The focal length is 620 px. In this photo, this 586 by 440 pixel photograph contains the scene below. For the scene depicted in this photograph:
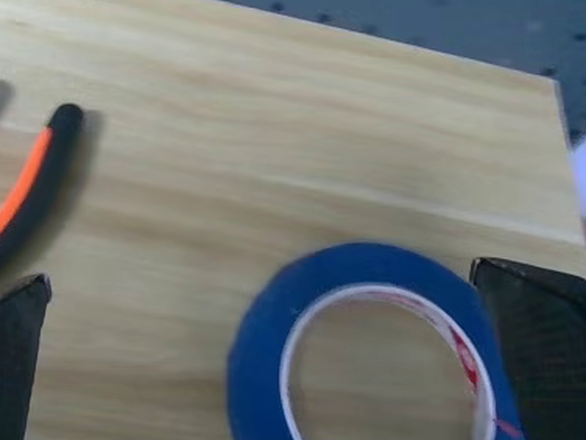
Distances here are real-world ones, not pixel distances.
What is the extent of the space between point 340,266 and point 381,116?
0.09 meters

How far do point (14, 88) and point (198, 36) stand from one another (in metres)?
0.09

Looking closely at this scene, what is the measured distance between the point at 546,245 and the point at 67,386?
7.91 inches

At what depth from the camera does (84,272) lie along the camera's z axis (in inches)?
8.13

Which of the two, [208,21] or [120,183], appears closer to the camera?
[120,183]

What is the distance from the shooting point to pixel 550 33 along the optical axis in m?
0.31

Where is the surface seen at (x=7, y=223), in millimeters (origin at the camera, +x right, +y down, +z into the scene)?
(-93, 1, 190)

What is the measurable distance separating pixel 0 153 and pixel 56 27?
0.07m

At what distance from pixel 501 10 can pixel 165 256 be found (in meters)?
0.20

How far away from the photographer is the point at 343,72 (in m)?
0.30

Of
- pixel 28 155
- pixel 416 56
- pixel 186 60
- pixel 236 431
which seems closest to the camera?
pixel 236 431

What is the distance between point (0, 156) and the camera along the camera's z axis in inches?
8.62

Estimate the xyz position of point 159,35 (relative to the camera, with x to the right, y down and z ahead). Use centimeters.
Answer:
(-6.0, -8.4, 27.4)

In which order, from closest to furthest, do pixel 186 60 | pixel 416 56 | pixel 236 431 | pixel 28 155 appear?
1. pixel 236 431
2. pixel 28 155
3. pixel 186 60
4. pixel 416 56

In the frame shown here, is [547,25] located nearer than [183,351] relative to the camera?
No

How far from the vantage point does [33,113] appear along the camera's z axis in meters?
0.23

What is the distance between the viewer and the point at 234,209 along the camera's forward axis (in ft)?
0.78

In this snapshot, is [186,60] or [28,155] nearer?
[28,155]

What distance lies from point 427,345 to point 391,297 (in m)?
0.02

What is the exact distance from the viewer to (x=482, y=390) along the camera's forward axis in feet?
0.73

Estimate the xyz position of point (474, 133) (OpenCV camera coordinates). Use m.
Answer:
(0.083, -0.040, 0.299)

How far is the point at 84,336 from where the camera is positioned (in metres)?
0.20

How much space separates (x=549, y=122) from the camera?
318mm
